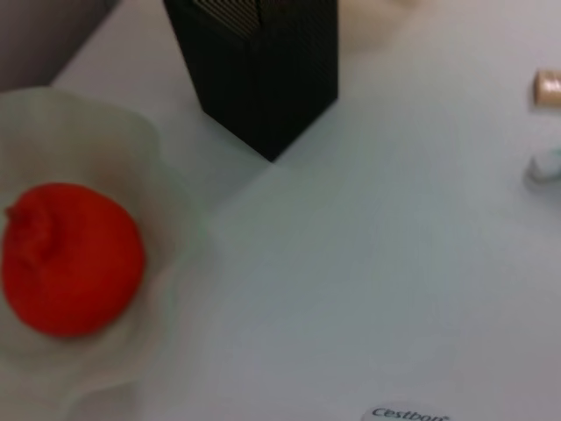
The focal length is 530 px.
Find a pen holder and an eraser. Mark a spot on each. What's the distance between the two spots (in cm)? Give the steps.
Pen holder: pixel (264, 71), depth: about 28.6 cm
Eraser: pixel (548, 86), depth: about 34.9 cm
Offset in the image plane: about 18.3 cm
Depth offset = 34.9 - 28.6 = 6.3 cm
Total distance = sqrt(offset in the image plane^2 + depth offset^2) = sqrt(18.3^2 + 6.3^2) = 19.4 cm
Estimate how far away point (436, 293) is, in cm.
31.0
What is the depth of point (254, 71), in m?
0.282
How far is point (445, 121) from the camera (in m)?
0.360
